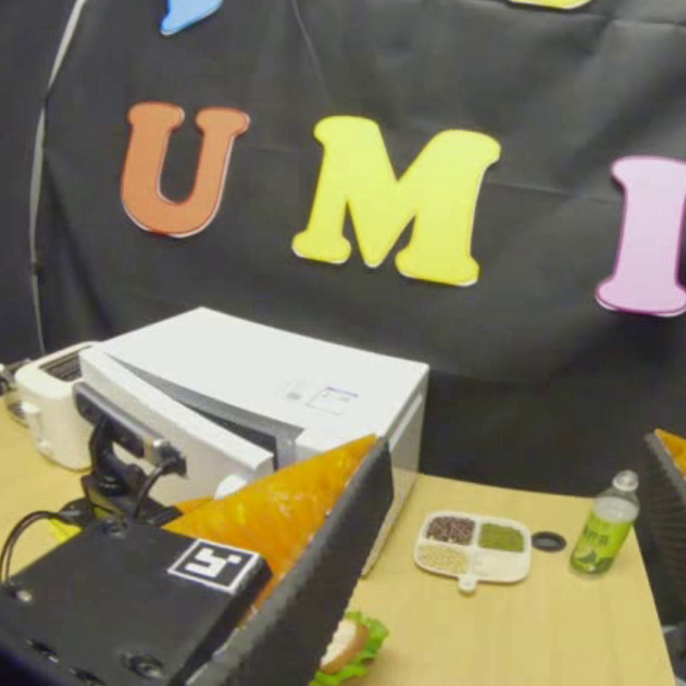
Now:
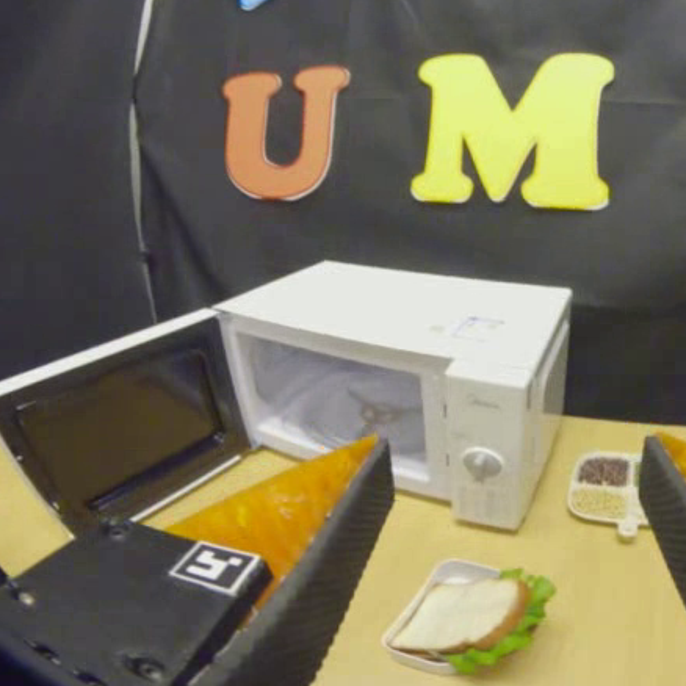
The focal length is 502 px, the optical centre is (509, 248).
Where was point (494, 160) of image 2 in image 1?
[373, 227]
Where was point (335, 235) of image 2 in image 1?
[215, 280]
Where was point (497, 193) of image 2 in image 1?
[372, 259]
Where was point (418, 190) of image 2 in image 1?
[299, 246]
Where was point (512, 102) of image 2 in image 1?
[398, 172]
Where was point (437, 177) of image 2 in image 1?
[318, 236]
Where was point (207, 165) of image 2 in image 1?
[103, 188]
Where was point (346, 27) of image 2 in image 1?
[254, 70]
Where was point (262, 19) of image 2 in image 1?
[177, 47]
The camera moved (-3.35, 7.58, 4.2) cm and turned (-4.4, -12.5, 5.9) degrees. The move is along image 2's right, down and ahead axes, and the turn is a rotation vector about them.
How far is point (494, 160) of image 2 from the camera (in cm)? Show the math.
Match in image 1: (373, 227)
Lens distortion: too large to triangulate
Depth by eye: about 86.4 cm
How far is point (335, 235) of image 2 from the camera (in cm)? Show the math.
Match in image 1: (215, 280)
Lens distortion: too large to triangulate
Depth by eye: about 95.5 cm
